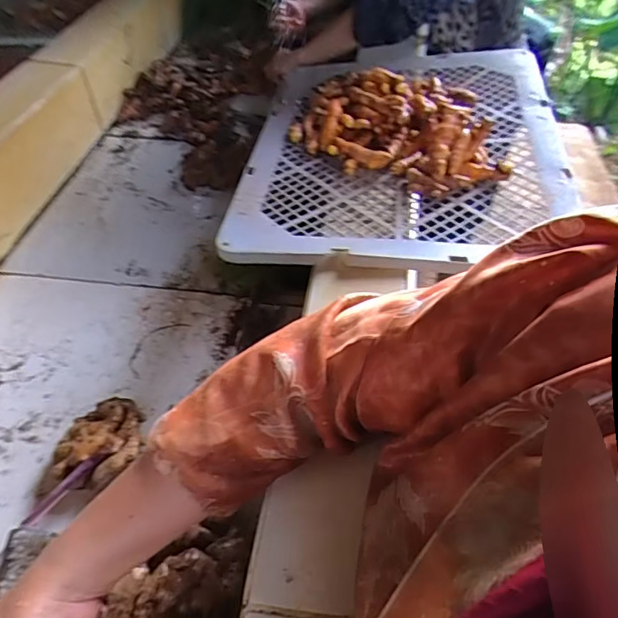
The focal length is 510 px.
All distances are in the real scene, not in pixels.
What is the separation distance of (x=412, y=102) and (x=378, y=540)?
0.587m

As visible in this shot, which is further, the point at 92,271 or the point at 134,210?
the point at 134,210

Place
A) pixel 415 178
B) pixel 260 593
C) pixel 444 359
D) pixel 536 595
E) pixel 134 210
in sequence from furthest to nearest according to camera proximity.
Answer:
1. pixel 134 210
2. pixel 415 178
3. pixel 260 593
4. pixel 444 359
5. pixel 536 595

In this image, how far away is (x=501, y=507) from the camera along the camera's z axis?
0.221m

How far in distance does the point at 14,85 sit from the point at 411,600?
0.900 m

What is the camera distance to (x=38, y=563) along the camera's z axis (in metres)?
0.324

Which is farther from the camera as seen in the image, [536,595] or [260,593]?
[260,593]

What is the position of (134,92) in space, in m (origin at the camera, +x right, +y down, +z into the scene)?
(-0.369, -0.459, 1.072)

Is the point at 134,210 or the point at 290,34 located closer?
the point at 134,210

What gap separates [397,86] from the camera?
715 mm

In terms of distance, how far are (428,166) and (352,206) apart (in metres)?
0.107

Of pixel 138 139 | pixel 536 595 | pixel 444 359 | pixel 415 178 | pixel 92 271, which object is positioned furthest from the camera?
pixel 138 139

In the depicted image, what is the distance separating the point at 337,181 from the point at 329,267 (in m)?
0.156

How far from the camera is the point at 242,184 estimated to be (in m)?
0.642

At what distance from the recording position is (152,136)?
1.028m

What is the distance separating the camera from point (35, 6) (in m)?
1.375

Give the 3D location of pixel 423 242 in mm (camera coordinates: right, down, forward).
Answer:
(123, -72, 545)

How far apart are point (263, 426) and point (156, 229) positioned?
22.01 inches

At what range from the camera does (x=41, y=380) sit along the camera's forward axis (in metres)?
0.628

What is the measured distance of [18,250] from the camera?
0.785 m

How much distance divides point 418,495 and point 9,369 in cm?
57.5

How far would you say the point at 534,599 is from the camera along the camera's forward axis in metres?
0.176

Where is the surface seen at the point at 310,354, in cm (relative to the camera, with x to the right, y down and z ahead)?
(0.1, 3.1, 34.3)
